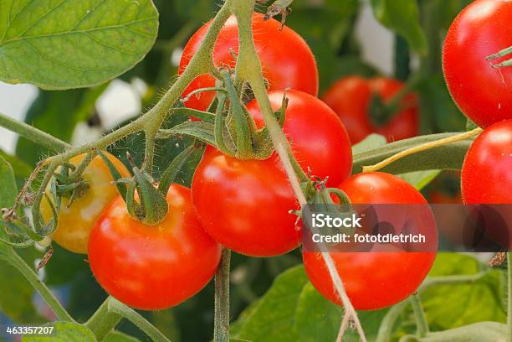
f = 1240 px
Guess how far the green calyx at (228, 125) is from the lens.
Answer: Approximately 50.2 centimetres.
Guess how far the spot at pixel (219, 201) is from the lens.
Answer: Approximately 51.6 centimetres.
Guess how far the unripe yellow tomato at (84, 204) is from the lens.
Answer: Approximately 58.9 centimetres.
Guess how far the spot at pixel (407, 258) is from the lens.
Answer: Approximately 51.3 centimetres.
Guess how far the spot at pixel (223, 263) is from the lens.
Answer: Approximately 56.7 centimetres.
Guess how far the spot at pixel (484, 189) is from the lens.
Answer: Approximately 50.7 centimetres.
